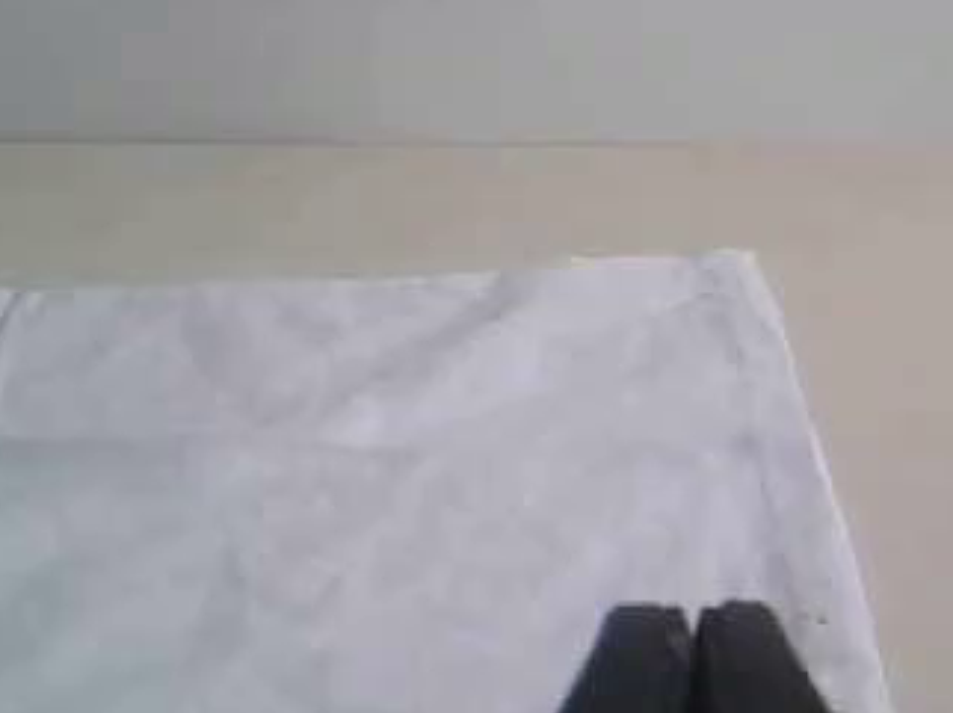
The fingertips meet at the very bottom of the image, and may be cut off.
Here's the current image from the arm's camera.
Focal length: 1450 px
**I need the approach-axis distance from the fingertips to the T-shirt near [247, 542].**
27.5 cm.

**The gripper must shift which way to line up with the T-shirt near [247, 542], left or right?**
Left.

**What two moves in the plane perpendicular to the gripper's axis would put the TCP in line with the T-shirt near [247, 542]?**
Left by 12.3 cm / down by 13.8 cm.

